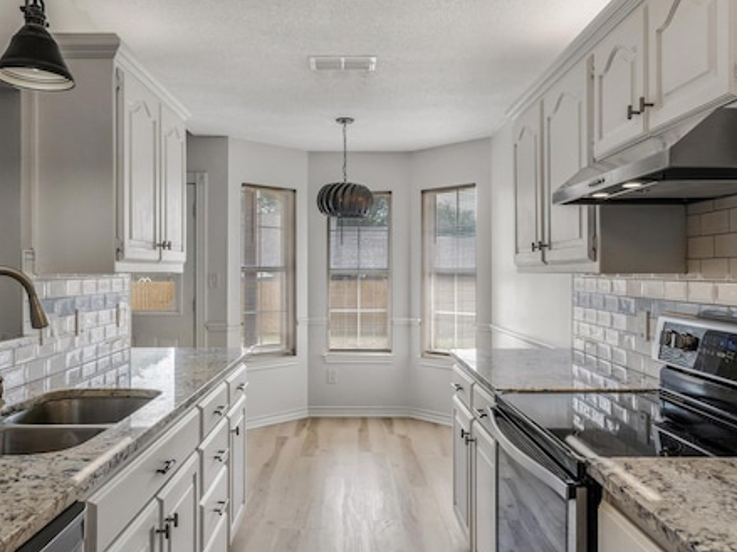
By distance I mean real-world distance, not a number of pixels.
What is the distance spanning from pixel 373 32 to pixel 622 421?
6.80 feet

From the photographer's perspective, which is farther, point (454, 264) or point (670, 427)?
point (454, 264)

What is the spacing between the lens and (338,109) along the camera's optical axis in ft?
13.1

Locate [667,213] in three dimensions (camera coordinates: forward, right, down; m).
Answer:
(2.10, 1.09, -0.23)

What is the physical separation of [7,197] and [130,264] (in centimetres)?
49

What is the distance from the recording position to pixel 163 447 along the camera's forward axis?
1.63 m

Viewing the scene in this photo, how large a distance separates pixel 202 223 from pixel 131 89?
8.57ft

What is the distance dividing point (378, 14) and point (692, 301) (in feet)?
5.80

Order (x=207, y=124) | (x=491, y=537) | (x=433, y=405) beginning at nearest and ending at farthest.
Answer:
(x=491, y=537), (x=207, y=124), (x=433, y=405)

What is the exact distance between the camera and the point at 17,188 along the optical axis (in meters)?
2.08

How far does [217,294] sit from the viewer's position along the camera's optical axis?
4820 mm

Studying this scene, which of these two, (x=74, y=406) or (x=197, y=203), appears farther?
(x=197, y=203)

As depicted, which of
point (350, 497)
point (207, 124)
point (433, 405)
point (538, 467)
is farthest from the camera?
point (433, 405)

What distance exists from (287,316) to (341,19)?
319 centimetres

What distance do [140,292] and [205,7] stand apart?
2984 millimetres

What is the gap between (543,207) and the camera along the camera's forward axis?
2562 millimetres

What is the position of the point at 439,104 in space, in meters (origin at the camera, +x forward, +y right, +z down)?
(3.90, 0.48, -1.18)

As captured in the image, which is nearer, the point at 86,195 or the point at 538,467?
the point at 538,467

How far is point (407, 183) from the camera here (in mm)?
5383

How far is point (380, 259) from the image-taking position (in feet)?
17.8

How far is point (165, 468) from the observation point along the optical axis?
1633 millimetres

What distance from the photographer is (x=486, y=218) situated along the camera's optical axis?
494cm

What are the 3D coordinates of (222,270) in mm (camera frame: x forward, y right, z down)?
(4816, -1256, -44)
